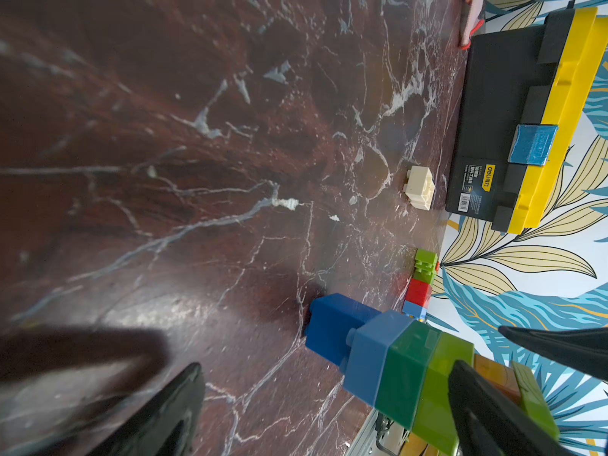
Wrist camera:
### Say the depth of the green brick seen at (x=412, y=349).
Relative to the camera, the green brick seen at (x=412, y=349) sits at a depth of 13.2cm.

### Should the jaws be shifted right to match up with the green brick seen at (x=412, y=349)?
Yes

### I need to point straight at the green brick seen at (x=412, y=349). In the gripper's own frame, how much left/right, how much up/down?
The alignment correction needed for the green brick seen at (x=412, y=349) in the gripper's own frame is 4.4cm right and 2.5cm down.

